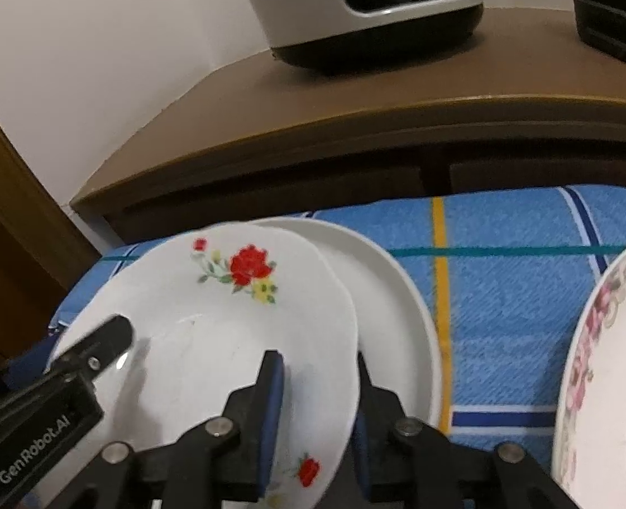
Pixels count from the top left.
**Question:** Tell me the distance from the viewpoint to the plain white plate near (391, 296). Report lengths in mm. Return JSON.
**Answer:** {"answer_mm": 141}

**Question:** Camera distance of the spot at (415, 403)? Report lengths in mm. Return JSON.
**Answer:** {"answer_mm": 106}

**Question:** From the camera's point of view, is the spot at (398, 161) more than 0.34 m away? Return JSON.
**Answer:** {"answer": false}

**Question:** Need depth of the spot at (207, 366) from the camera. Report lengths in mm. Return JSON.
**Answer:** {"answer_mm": 148}

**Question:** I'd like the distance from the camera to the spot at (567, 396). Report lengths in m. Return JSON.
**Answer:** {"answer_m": 0.068}

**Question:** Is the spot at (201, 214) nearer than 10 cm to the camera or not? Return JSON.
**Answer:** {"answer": false}

